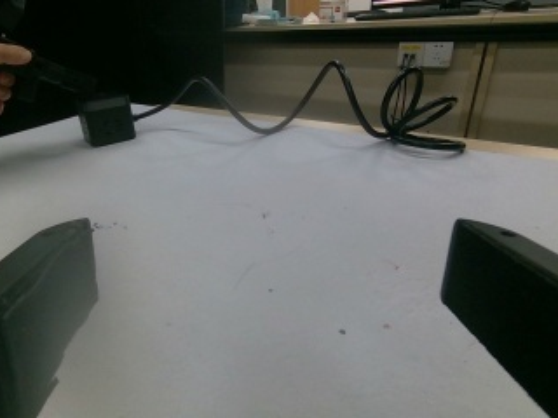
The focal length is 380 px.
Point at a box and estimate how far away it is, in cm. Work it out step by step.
Position in the image: (107, 121)
Edge pixels: (80, 126), (131, 114)
Span in pixels = √((131 − 80)² + (126 − 114)²) = 52 px
Actual span ≈ 6.4 cm
Distance = focal length × actual span / span in pixels = 380 × 6.4 / 52 = 46.8 cm
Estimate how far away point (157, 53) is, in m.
1.150
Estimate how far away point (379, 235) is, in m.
0.260
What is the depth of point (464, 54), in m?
1.259
